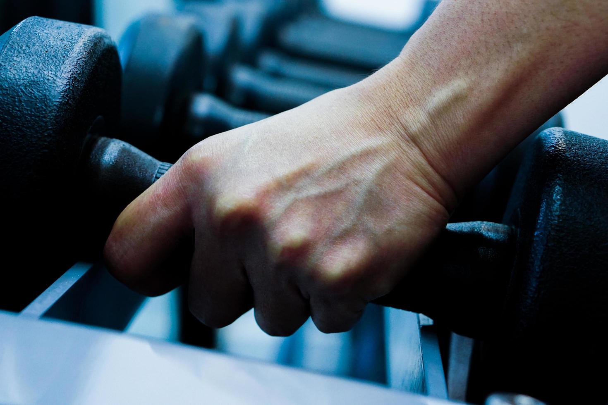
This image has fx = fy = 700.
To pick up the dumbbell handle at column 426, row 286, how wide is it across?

Something like 3.0 cm.

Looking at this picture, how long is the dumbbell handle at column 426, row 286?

Estimated 12.5 cm.

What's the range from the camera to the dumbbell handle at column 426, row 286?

About 20.0 cm from the camera.

